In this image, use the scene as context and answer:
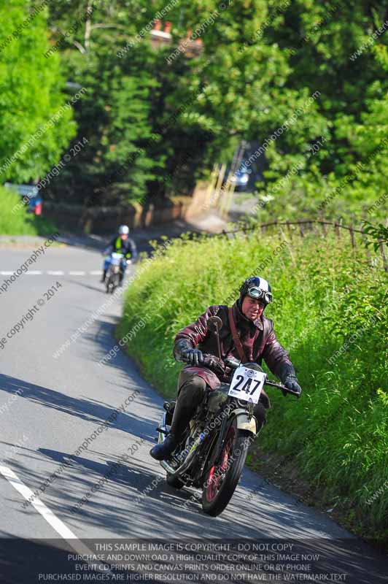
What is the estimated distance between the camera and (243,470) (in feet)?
63.9

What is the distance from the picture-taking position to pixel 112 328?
41.1 meters

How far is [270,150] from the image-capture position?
7500 cm

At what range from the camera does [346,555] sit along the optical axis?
14.6 meters

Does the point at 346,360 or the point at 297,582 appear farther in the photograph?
the point at 346,360

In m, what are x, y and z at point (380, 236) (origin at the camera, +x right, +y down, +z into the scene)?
(1.94, -0.58, 20.34)

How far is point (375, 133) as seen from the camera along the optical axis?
174ft

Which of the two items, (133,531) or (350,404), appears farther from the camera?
(350,404)

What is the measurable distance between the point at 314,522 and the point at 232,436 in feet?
6.17

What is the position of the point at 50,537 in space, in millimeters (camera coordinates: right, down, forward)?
(-914, 1565, 12445)

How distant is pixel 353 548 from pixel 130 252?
131 feet

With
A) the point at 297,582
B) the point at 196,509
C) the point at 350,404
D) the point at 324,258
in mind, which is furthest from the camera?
the point at 324,258

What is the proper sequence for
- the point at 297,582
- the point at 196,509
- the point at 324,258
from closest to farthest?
the point at 297,582 < the point at 196,509 < the point at 324,258

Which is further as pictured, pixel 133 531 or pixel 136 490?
pixel 136 490

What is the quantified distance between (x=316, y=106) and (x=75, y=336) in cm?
4217

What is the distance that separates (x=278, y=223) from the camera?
32.7 m

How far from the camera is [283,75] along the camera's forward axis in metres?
79.1

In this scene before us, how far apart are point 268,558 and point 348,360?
7653mm

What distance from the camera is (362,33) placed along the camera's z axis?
7750cm

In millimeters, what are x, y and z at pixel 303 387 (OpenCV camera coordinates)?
(1213, 1067, 21703)

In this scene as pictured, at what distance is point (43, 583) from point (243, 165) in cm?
5643

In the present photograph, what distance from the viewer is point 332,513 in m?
17.0

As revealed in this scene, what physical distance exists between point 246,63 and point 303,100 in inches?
136
